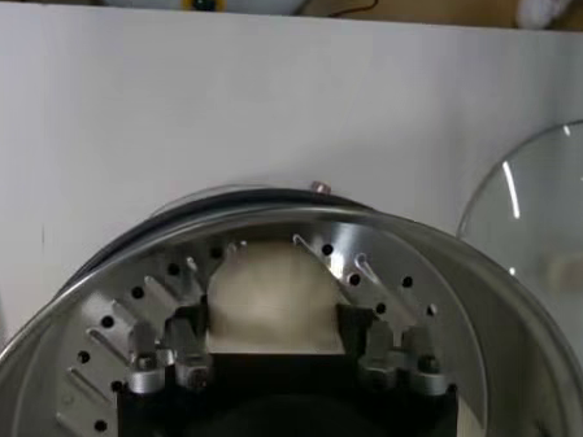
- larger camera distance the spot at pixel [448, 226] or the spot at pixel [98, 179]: The spot at pixel [448, 226]
